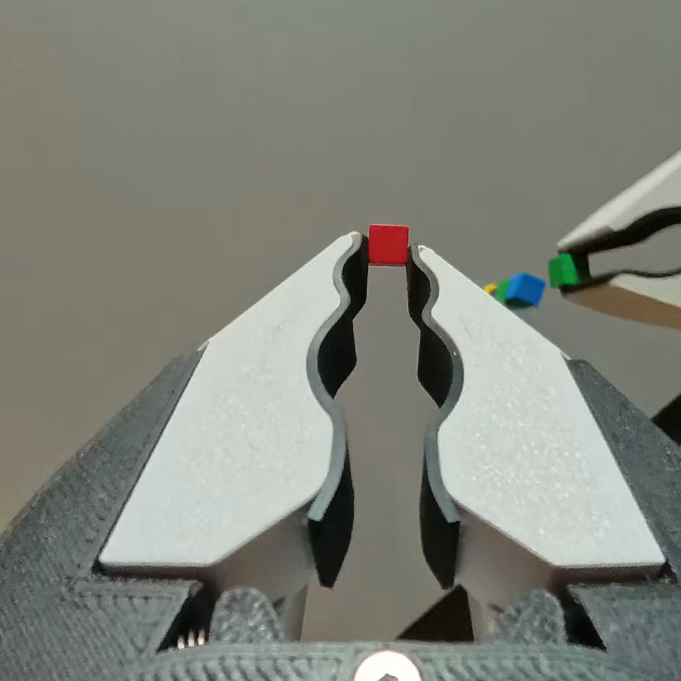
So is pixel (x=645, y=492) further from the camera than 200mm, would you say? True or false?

False.

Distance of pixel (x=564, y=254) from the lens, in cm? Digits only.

18.3

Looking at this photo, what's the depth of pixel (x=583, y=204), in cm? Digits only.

24.4

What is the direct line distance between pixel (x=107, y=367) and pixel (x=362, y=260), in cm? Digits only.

14.1

